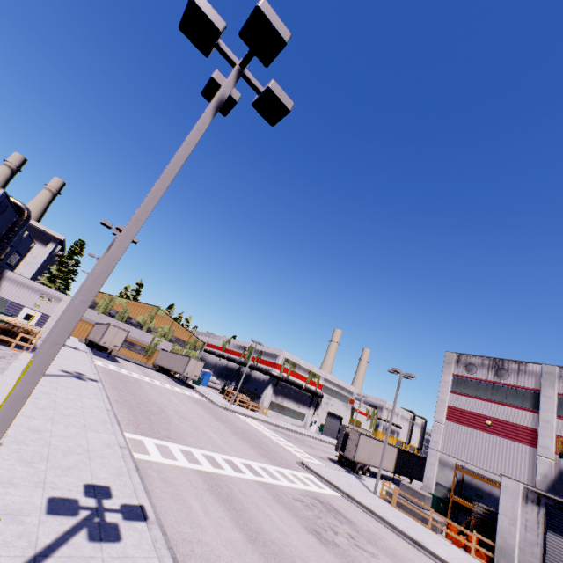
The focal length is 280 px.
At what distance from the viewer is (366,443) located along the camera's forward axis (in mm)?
30094

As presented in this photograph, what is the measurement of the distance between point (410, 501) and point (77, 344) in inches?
1606

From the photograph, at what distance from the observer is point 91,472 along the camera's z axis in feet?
29.1

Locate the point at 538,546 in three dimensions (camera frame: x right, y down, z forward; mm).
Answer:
(13975, 14405, 15289)

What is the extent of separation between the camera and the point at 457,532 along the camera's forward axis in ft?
62.7

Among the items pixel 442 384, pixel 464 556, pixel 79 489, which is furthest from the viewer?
pixel 442 384

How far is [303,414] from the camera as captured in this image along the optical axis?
52.4 meters

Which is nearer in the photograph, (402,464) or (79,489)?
(79,489)

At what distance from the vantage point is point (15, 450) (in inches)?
330

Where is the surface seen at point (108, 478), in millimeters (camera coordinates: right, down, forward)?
(-5498, 6281, 8953)

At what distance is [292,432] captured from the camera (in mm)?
41750

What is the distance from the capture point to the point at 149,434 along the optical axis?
1552 cm

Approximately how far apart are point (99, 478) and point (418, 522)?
21.1 metres

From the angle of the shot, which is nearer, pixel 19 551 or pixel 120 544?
pixel 19 551

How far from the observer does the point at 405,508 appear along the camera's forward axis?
20422mm

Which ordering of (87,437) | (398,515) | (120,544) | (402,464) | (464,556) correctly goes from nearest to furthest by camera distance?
(120,544)
(87,437)
(464,556)
(398,515)
(402,464)

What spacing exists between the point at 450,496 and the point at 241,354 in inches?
1696

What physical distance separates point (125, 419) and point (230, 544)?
10.6 m

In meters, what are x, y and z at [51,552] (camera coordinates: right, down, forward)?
(-4.56, 5.36, 5.57)

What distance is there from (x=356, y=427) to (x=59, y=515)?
75509 mm

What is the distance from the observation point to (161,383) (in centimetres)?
3538

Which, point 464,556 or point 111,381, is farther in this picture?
point 111,381

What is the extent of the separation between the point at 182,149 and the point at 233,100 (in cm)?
242
